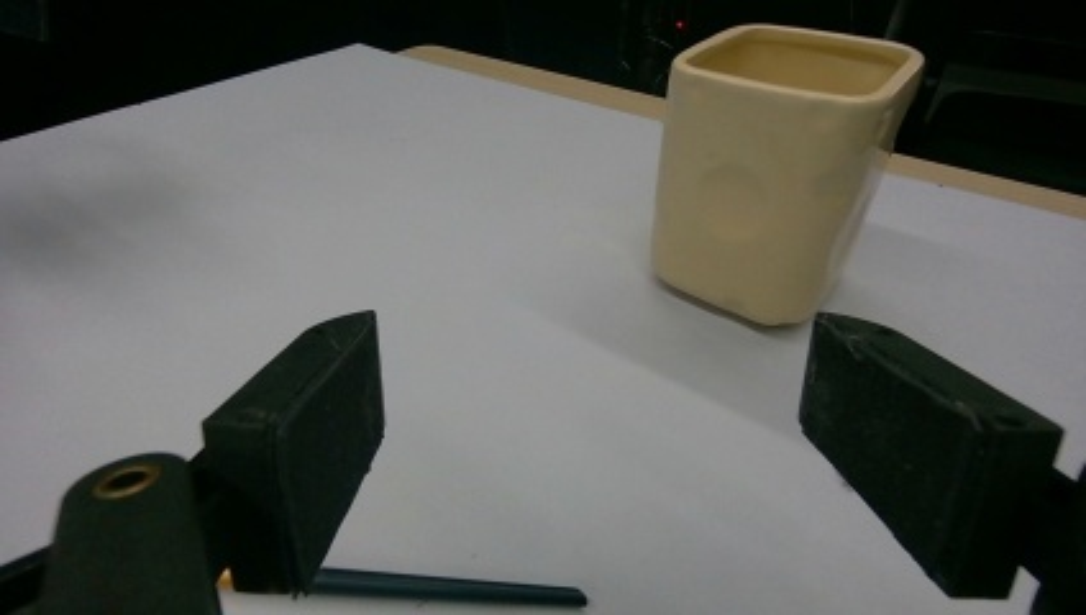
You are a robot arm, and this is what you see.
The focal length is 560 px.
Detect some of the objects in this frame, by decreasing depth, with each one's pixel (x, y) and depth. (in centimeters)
beige ceramic cup: [777, 144], 20.4 cm
dark blue pen: [352, 582], 17.3 cm

